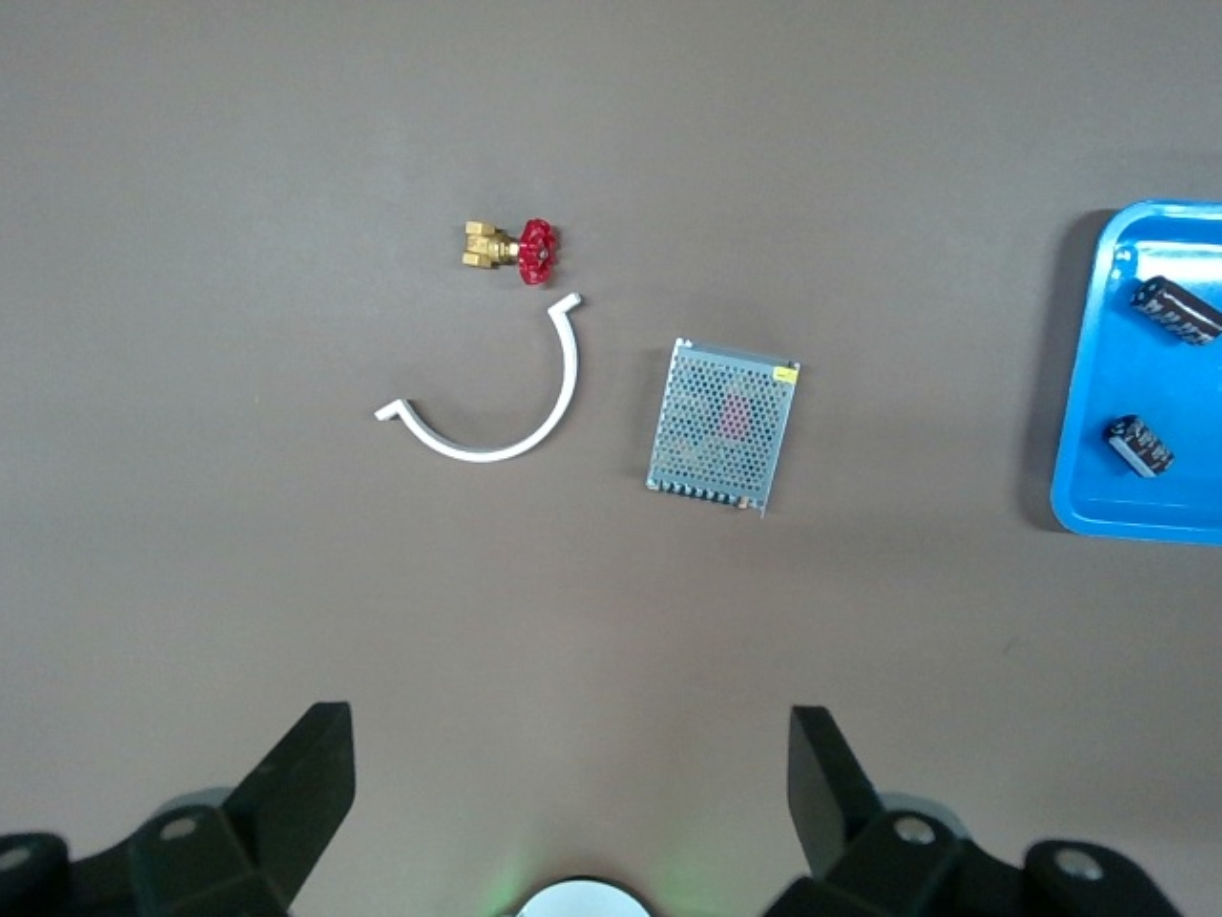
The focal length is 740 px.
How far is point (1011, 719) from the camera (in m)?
0.673
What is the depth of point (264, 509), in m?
0.673
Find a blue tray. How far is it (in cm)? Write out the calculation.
Position in the image: (1131, 371)
Edges: (1137, 203), (1137, 537)
Size in pixels = 537 - 203 = 334 px
True size ≈ 26.5 cm
Distance = focal length * true size / size in pixels = 740 * 26.5 / 334 = 58.7 cm
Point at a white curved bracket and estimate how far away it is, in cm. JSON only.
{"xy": [401, 409], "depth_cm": 62.4}
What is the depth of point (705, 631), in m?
0.672
